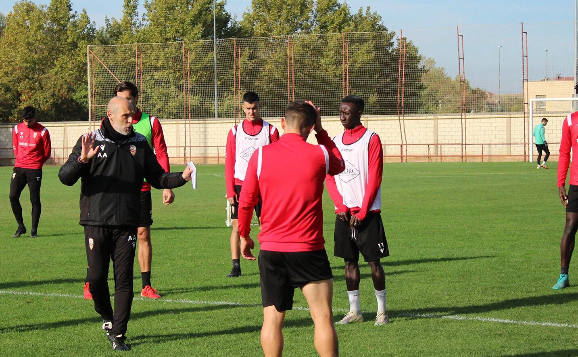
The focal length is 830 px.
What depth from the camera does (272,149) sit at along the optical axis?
5.04 meters

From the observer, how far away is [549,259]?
1089 centimetres

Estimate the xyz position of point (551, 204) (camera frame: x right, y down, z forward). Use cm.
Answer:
(583, 59, 1838)

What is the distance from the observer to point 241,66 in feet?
154

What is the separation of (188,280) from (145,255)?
3.50 feet

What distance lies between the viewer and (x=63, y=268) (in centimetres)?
1069

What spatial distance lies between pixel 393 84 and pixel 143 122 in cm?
3691

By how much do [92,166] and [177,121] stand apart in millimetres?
42740

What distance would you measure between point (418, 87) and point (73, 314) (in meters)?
38.5

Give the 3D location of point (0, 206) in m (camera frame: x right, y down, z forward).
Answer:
(-7.13, 0.69, 20.37)

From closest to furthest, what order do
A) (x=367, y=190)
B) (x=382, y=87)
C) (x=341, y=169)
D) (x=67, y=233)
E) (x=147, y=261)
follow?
(x=341, y=169), (x=367, y=190), (x=147, y=261), (x=67, y=233), (x=382, y=87)

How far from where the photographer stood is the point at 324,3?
66.1m

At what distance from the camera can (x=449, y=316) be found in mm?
7555

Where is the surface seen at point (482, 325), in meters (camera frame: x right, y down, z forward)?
(1.68, 1.27, 7.16)

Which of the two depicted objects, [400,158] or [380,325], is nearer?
[380,325]

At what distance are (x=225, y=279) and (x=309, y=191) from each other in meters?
4.99

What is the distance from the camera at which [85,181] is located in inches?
254

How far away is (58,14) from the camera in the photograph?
226 ft

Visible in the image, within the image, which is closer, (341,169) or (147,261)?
(341,169)

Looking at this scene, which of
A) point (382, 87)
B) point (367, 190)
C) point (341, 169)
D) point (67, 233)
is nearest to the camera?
point (341, 169)

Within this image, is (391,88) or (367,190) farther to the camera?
(391,88)

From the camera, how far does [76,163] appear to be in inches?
244

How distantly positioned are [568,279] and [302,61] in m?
37.6
